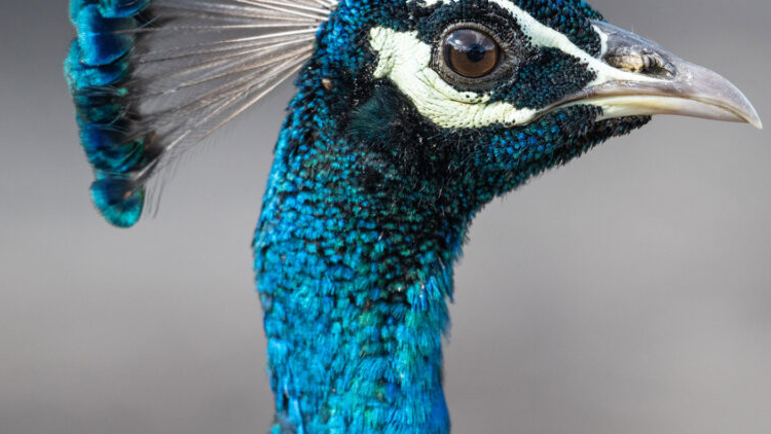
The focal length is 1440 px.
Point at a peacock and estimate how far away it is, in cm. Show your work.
Pixel: (349, 130)
Endpoints: (75, 40), (760, 124)
Size in pixels = sqrt((760 - 75)**2 + (124 - 40)**2) = 690 px
True size ~ 15.0 cm
Distance = focal length * true size / size in pixels = 1440 * 15.0 / 690 = 31.3 cm
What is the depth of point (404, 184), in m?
0.31
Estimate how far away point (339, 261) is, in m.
0.31
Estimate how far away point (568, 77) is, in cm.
31.2
